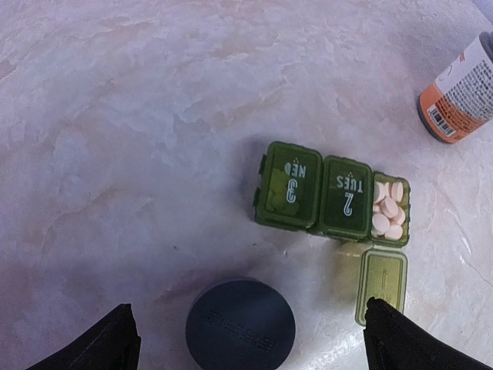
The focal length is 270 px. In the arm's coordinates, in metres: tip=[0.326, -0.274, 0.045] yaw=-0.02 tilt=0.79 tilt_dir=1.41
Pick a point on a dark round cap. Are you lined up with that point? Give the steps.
Dark round cap: at (241, 323)
Going straight down, the gripper lands at: (244, 312)
Offset right in the picture: about -0.001 m
Offset up in the picture: about -0.005 m
Picture right, in the arm's axes = (cos(yaw), sin(yaw)) = (cos(-0.02), sin(-0.02)) = (1.000, -0.020)
Picture up, in the arm's axes = (-sin(yaw), cos(yaw)) = (0.020, 1.000)
Move = offset right * picture right + offset up * picture up = -0.001 * (1.000, -0.020) + (-0.005) * (0.020, 1.000) = (-0.001, -0.005) m
Goal = tip + move = (0.326, -0.274) + (-0.001, -0.005) = (0.325, -0.279) m
Distance to move = sqrt((-0.001)^2 + (-0.005)^2) = 0.005 m
Lined up (within 0.02 m)? 0.005 < 0.02, so yes
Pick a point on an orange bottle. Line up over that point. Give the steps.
Orange bottle: at (461, 92)
Going straight down, the gripper lands at: (244, 312)
Offset right in the picture: about 0.149 m
Offset up in the picture: about 0.120 m
Picture right, in the arm's axes = (cos(yaw), sin(yaw)) = (cos(-0.02), sin(-0.02)) = (1.000, -0.020)
Picture up, in the arm's axes = (-sin(yaw), cos(yaw)) = (0.020, 1.000)
Move = offset right * picture right + offset up * picture up = 0.149 * (1.000, -0.020) + 0.120 * (0.020, 1.000) = (0.151, 0.117) m
Goal = tip + move = (0.326, -0.274) + (0.151, 0.117) = (0.477, -0.157) m
Distance to move = sqrt(0.151^2 + 0.117^2) = 0.191 m
Lined up already (within 0.02 m)? 0.191 >= 0.02, so no
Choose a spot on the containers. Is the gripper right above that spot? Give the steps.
Containers: at (320, 193)
Going straight down, the gripper lands at: (244, 312)
Offset right in the picture: about 0.038 m
Offset up in the picture: about 0.054 m
Picture right, in the arm's axes = (cos(yaw), sin(yaw)) = (cos(-0.02), sin(-0.02)) = (1.000, -0.020)
Picture up, in the arm's axes = (-sin(yaw), cos(yaw)) = (0.020, 1.000)
Move = offset right * picture right + offset up * picture up = 0.038 * (1.000, -0.020) + 0.054 * (0.020, 1.000) = (0.039, 0.053) m
Goal = tip + move = (0.326, -0.274) + (0.039, 0.053) = (0.365, -0.221) m
Distance to move = sqrt(0.039^2 + 0.053^2) = 0.066 m
Lined up (within 0.02 m)? 0.066 >= 0.02, so no
